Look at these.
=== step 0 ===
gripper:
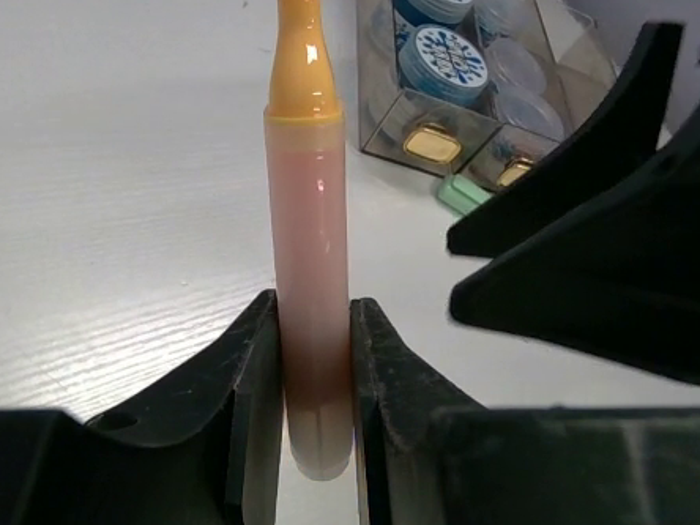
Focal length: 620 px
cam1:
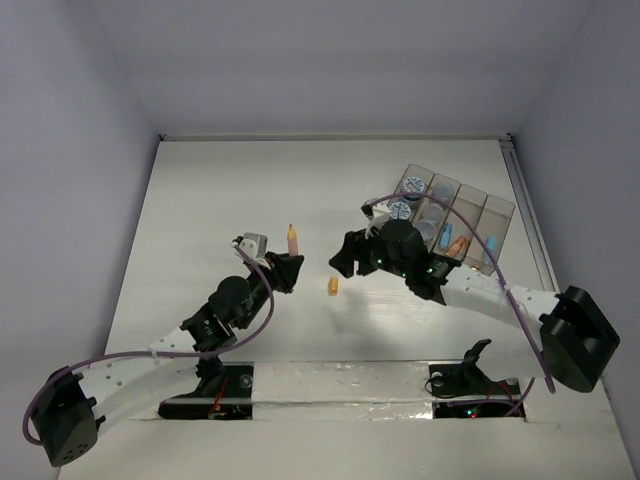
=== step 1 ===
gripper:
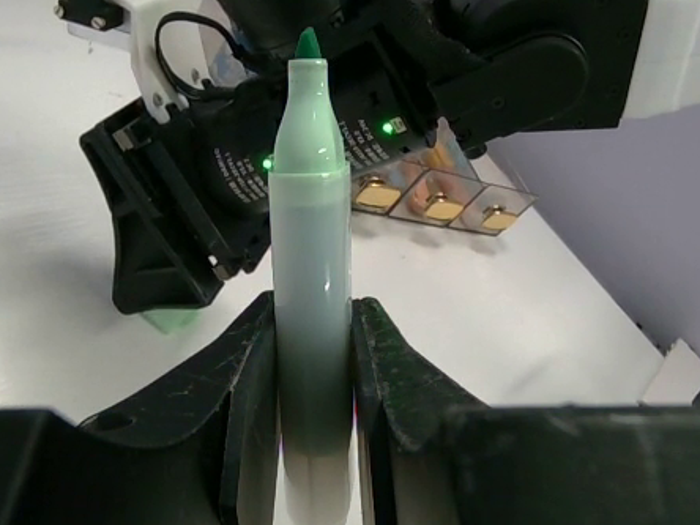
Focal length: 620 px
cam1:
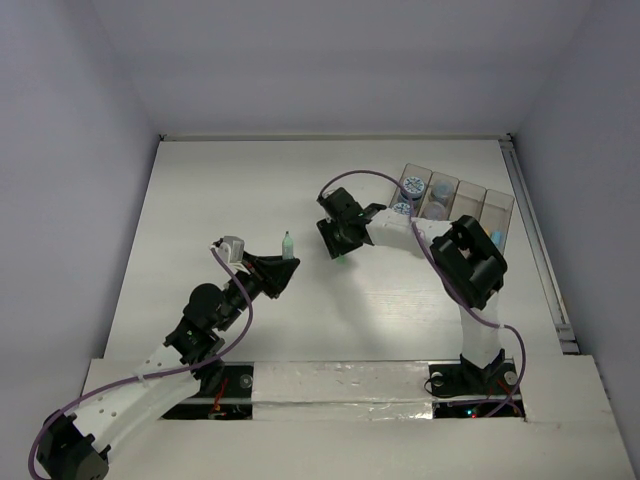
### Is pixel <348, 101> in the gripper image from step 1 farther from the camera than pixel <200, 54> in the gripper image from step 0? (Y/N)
N

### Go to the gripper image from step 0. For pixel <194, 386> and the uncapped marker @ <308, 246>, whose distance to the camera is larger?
the uncapped marker @ <308, 246>

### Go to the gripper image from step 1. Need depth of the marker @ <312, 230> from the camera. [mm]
111 mm

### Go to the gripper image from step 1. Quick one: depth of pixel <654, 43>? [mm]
222 mm

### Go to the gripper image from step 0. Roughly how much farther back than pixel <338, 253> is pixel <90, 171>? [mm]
221 mm

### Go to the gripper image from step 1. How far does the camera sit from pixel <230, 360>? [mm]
101 mm

